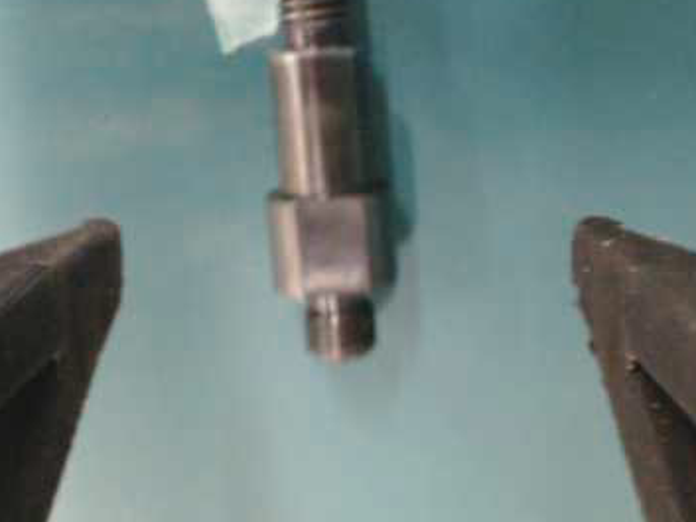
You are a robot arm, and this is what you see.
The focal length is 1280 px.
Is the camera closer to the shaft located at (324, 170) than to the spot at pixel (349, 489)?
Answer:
yes
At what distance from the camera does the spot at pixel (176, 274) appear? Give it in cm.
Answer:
Close to 20.3 cm.
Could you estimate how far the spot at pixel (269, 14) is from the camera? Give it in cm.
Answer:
Estimated at 19.2 cm.
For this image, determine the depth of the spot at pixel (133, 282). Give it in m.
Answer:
It's roughly 0.203 m from the lens.
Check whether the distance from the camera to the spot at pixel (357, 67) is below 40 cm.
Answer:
yes
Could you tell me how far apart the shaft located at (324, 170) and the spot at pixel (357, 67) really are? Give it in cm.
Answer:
It comes to 1.6 cm.
